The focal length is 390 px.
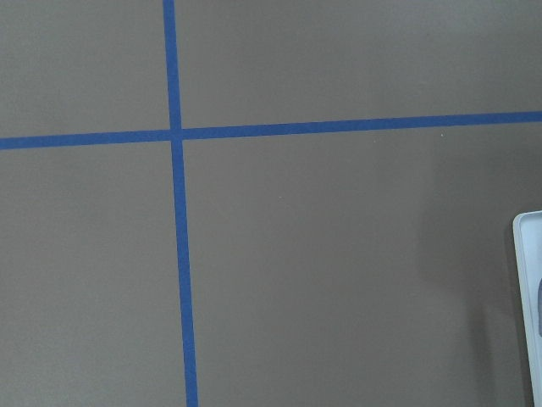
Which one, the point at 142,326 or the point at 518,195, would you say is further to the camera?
the point at 518,195

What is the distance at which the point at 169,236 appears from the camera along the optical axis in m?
0.349

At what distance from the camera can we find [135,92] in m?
0.350

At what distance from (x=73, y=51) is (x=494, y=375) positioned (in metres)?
0.484

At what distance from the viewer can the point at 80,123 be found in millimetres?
346

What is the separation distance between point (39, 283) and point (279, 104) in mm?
263

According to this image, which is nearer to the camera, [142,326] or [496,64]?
[142,326]

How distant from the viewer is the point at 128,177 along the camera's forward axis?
348mm

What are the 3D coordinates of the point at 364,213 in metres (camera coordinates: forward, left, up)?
(0.362, -0.086, -0.007)

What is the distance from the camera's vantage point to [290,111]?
0.359m

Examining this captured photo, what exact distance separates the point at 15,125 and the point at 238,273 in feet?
0.766

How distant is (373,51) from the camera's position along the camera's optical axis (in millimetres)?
365

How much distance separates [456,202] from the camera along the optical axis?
1.207 ft

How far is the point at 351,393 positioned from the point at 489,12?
14.96 inches

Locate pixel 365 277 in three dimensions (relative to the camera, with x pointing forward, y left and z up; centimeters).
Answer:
(36.1, -8.6, -6.6)

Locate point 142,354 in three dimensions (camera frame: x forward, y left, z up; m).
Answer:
(0.346, 0.113, -0.130)

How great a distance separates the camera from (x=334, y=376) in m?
0.357

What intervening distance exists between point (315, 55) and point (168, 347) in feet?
0.964

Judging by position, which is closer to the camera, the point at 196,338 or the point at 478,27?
the point at 196,338

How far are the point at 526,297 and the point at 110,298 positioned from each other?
0.379 meters

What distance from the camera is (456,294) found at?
366 millimetres
